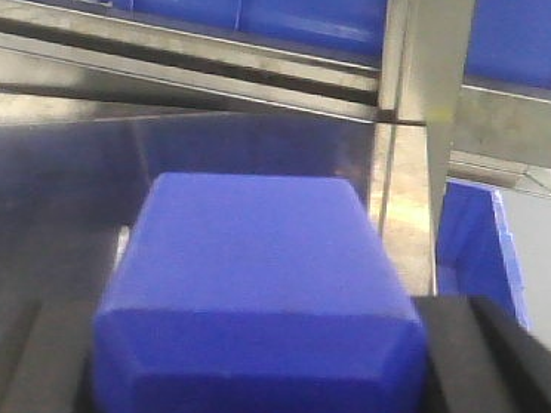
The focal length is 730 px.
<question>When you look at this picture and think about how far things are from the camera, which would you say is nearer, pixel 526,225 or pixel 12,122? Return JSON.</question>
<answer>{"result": "pixel 12,122"}</answer>
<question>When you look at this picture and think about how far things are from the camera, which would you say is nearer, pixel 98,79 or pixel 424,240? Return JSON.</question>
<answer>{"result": "pixel 424,240"}</answer>
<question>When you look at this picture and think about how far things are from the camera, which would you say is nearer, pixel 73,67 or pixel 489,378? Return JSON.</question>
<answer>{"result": "pixel 489,378"}</answer>
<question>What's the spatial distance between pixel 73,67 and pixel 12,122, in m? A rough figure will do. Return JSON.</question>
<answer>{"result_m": 0.07}</answer>
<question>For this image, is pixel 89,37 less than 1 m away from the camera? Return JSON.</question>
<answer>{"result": true}</answer>
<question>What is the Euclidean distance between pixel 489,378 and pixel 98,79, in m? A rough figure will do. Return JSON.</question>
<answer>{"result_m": 0.59}</answer>
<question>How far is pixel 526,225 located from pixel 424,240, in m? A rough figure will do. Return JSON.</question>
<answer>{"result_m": 1.22}</answer>
